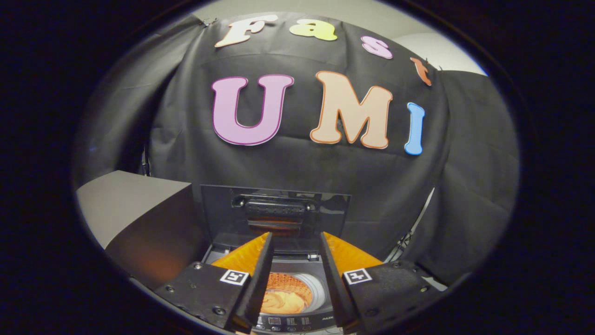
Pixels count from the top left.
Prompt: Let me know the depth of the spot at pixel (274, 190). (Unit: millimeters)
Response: 320 mm

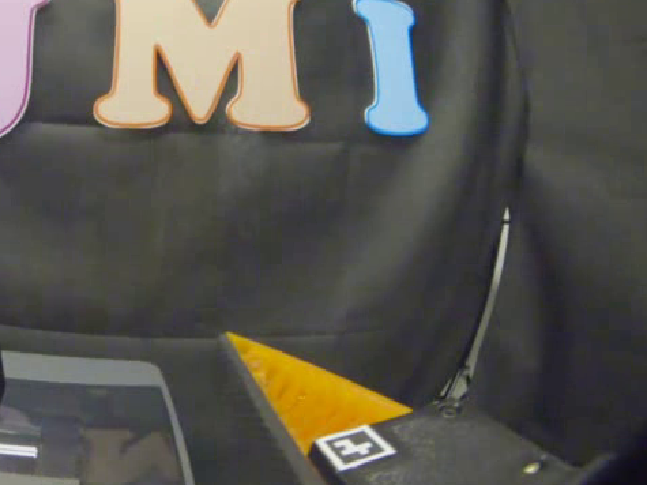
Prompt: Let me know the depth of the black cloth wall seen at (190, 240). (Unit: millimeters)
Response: 624 mm

